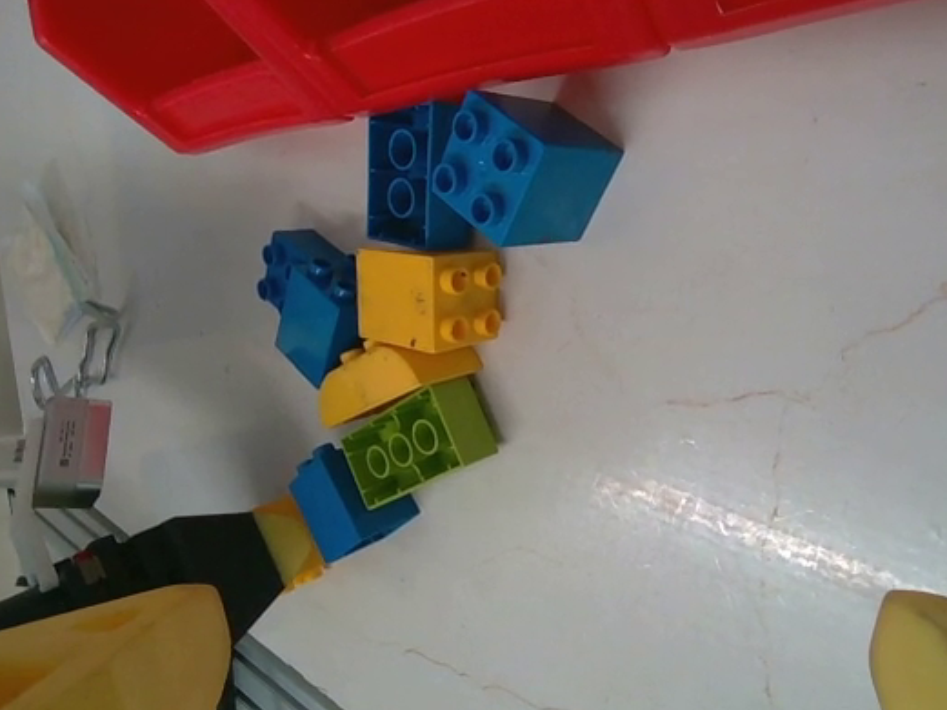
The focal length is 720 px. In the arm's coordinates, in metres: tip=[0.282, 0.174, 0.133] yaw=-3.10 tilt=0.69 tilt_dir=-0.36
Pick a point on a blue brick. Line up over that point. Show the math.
Blue brick: pixel (526, 171)
Where the gripper would land: (829, 417)
Error right in the picture: about -0.072 m
Error up in the picture: about 0.063 m
Picture right, in the arm's axes = (cos(yaw), sin(yaw)) = (cos(-3.10), sin(-3.10)) = (-0.999, -0.042)
Picture up, in the arm's axes = (-sin(yaw), cos(yaw)) = (0.042, -0.999)
Move = error right * picture right + error up * picture up = -0.072 * (-0.999, -0.042) + 0.063 * (0.042, -0.999) = (0.075, -0.060) m
Target = tip + move = (0.282, 0.174) + (0.075, -0.060) = (0.357, 0.114) m
Distance to move = sqrt(0.075^2 + (-0.060)^2) = 0.096 m
Lined up before the move (within 0.02 m)? 0.096 >= 0.02, so no
